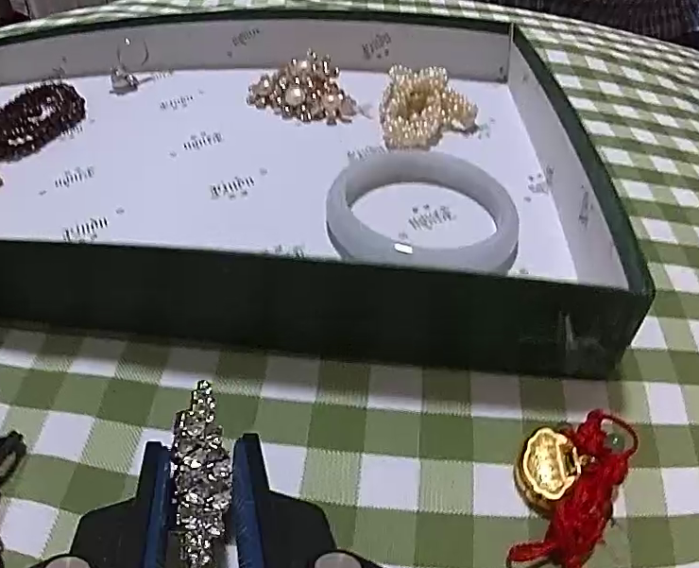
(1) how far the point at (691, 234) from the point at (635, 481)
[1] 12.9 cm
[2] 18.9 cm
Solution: 1
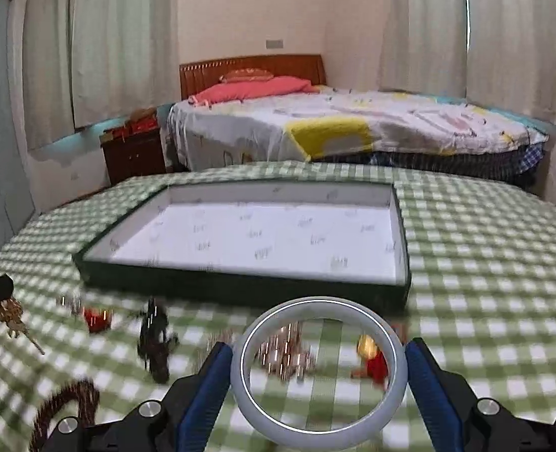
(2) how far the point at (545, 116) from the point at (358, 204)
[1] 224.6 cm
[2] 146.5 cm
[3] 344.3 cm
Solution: 2
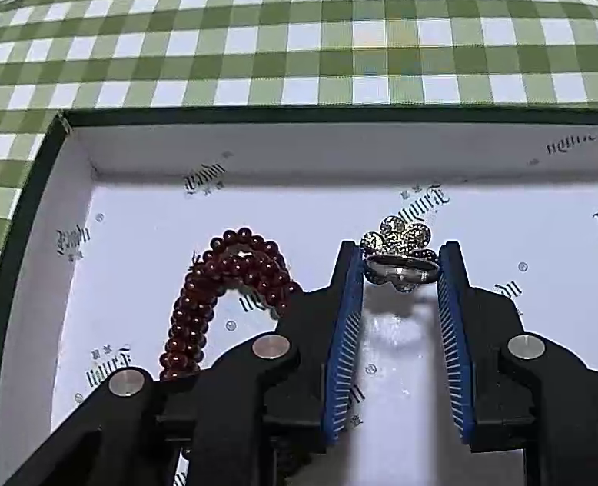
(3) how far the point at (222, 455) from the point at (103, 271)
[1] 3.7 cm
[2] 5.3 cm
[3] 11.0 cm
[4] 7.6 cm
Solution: 3
